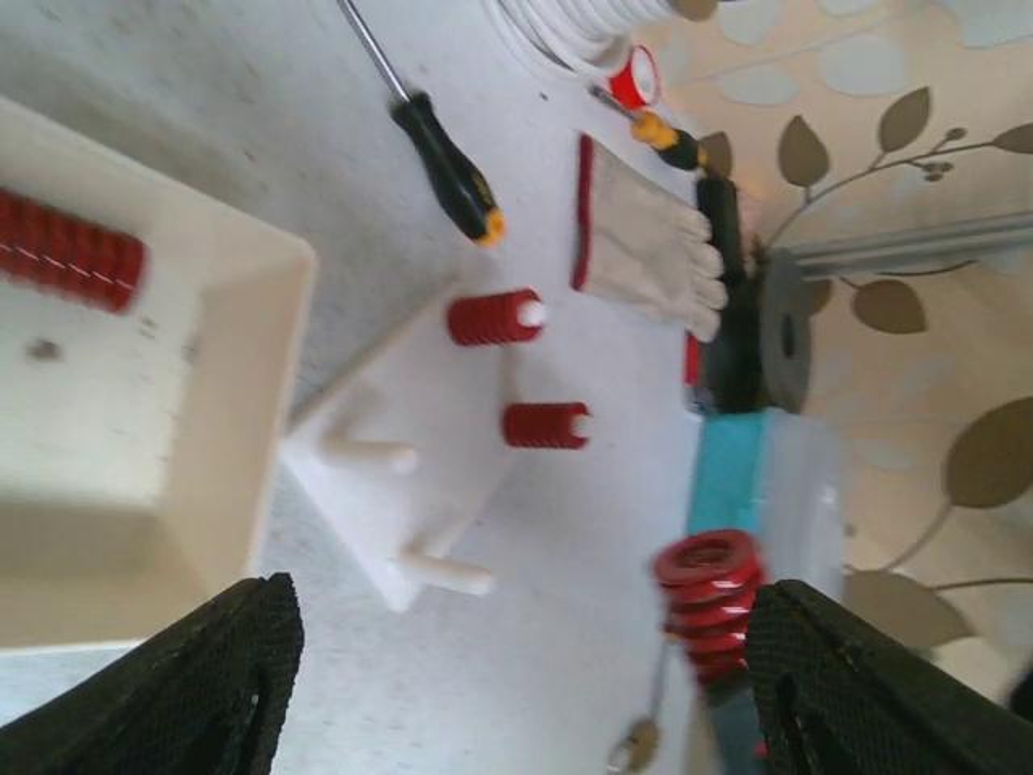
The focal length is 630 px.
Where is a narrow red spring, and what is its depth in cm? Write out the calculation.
Pixel: (84, 262)
Endpoints: (52, 291), (76, 218)
Apparent size = √((76 - 52)² + (291 - 218)²) = 77 px
Actual size ≈ 2.7 cm
Distance = focal length · actual size / apparent size = 630 · 2.7 / 77 = 22.1 cm
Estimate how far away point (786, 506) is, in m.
0.627
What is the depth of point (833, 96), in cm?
63.1
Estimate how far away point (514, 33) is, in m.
0.439
